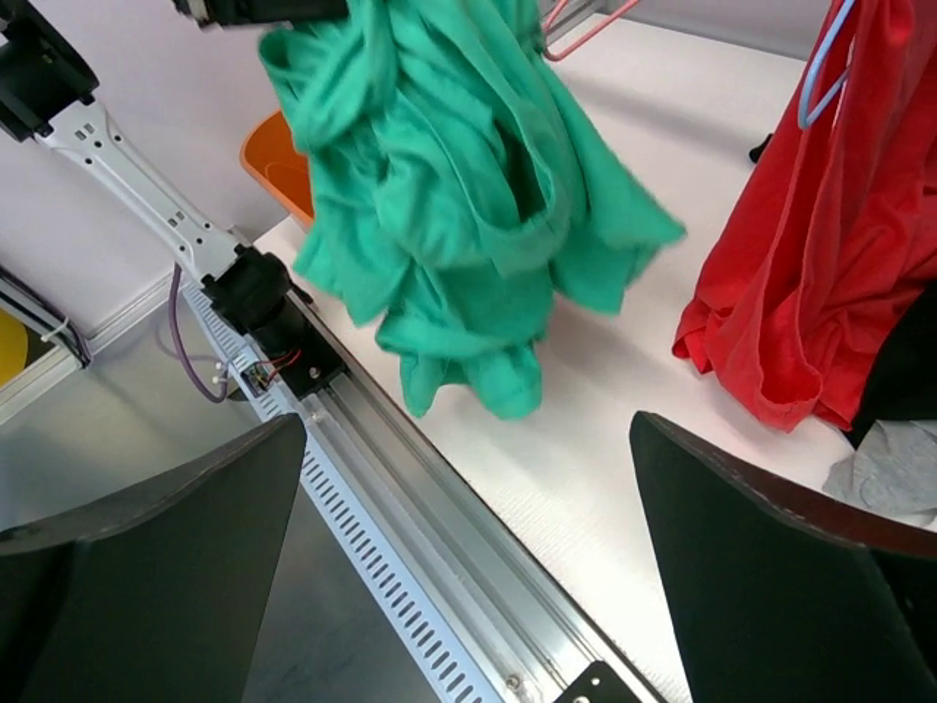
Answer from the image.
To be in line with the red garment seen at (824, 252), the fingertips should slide 23.3 cm right.
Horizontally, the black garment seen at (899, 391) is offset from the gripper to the right.
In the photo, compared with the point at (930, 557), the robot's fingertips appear higher.
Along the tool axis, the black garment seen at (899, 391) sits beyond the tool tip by 16.7 cm.
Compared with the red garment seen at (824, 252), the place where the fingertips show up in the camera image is lower.
